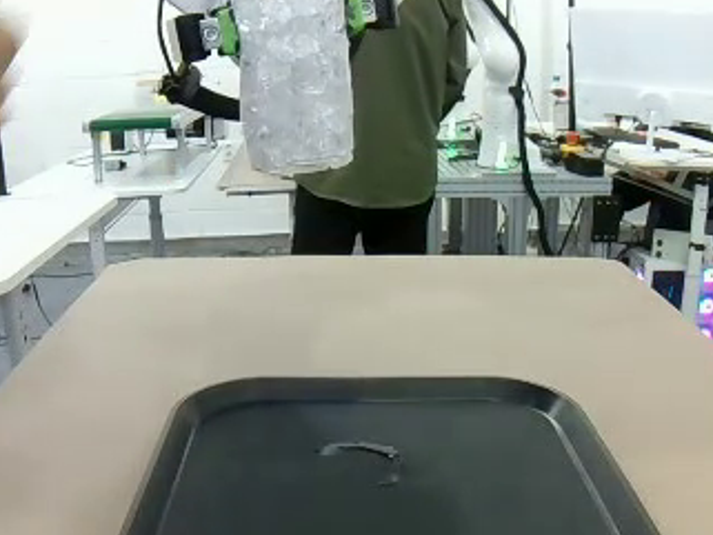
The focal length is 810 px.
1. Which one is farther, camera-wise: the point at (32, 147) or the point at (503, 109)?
point at (32, 147)
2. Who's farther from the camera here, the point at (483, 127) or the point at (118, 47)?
point at (118, 47)
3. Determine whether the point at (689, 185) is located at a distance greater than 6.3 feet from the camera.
yes
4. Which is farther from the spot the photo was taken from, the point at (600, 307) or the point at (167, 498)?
point at (600, 307)
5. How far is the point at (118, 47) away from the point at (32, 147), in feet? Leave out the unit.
2.1
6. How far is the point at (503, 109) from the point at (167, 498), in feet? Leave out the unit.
7.0
